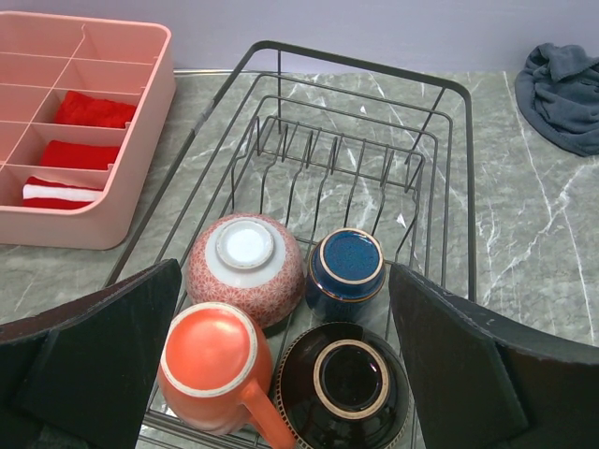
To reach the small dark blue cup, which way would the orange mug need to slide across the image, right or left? right
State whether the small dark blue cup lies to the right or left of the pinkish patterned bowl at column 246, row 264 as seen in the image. right
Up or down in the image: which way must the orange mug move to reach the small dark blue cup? up
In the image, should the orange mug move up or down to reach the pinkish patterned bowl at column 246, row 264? up
